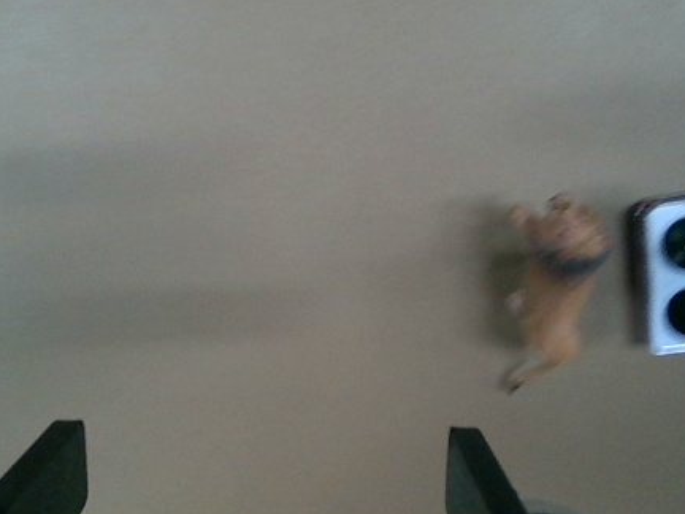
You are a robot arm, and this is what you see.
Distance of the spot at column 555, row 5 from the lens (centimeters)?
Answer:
That's 31.4 cm.
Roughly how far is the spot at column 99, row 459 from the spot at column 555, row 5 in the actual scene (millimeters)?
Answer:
It comes to 389 mm.
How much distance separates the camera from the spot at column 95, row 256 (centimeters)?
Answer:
Roughly 36.4 cm.
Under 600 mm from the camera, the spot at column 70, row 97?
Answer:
Yes
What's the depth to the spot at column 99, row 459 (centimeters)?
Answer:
The depth is 40.6 cm.
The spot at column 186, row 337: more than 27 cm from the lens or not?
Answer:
Yes
